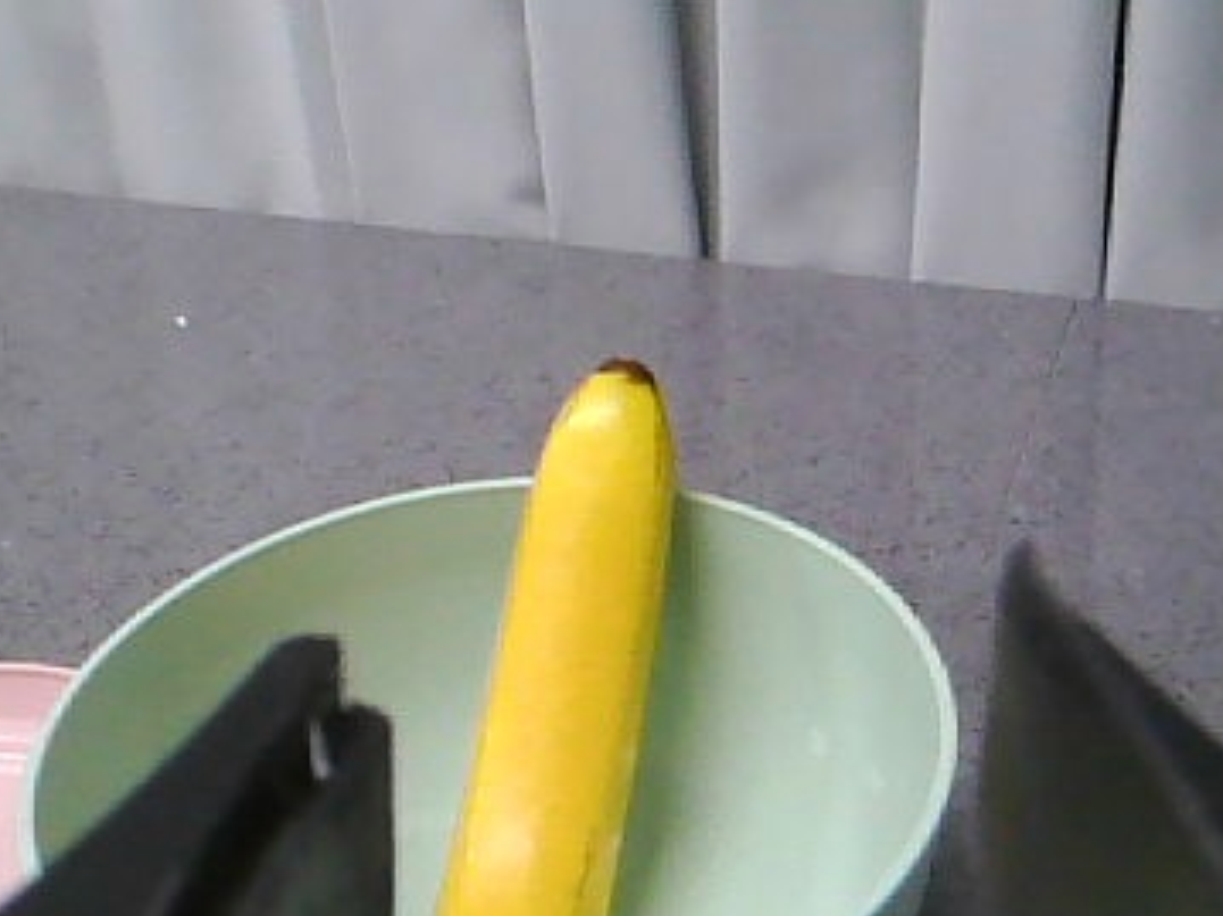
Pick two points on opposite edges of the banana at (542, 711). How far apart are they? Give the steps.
Actual size ≈ 3.7 cm
Edge pixels: (488, 701), (639, 731)
Size in pixels = √((639 - 488)² + (731 - 701)²) = 154 px
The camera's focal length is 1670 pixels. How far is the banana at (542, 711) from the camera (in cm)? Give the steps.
Distance from the camera = focal length × actual size / size in pixels = 1670 × 3.7 / 154 = 40.1 cm
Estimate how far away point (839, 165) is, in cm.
82.0
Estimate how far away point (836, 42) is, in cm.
79.4
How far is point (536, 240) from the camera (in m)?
0.89
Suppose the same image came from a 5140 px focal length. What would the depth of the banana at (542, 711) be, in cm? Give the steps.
Distance from the camera = focal length × actual size / size in pixels = 5140 × 3.7 / 154 = 123.5 cm
